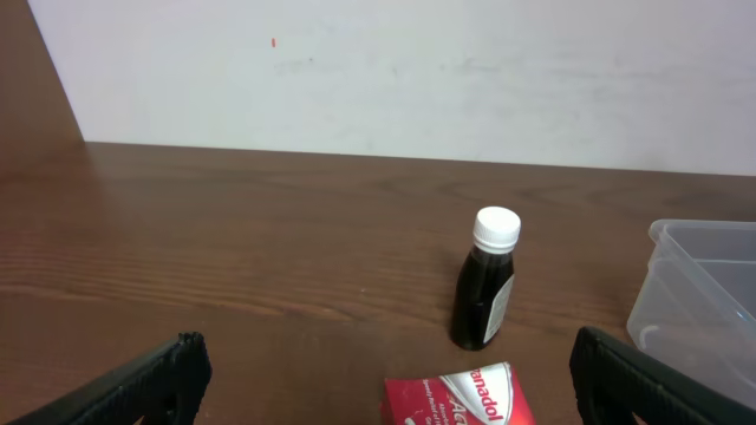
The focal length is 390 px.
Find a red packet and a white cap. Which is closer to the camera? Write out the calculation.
Red packet: at (470, 397), depth ~ 22.9 cm
White cap: at (497, 222), depth ~ 25.6 cm
Comparison: 22.9 < 25.6
Closer to the camera: red packet
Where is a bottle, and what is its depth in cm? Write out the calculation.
Position in the image: (487, 275)
Endpoints: (461, 272), (512, 286)
Span in the image = sqrt((512 - 461)**2 + (286 - 272)**2) = 53 px
Actual span ~ 3.8 cm
Depth = focal length * actual span / span in the image = 390 * 3.8 / 53 = 28.0 cm
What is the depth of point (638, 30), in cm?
47.8
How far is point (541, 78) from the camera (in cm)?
52.0
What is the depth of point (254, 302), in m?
0.341
